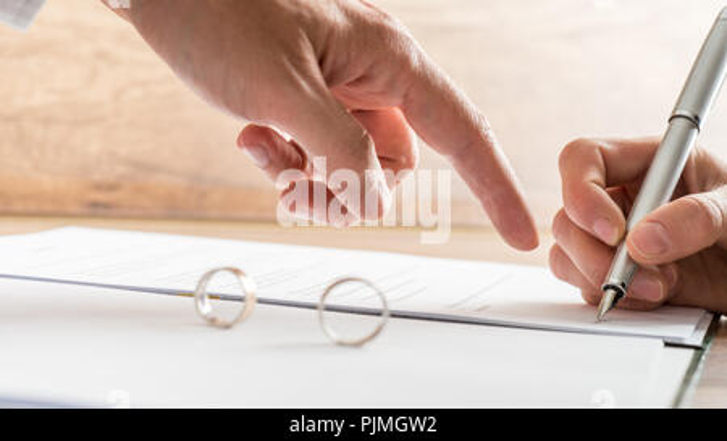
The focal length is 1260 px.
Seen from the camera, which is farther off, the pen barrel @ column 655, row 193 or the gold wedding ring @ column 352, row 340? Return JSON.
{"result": "pen barrel"}
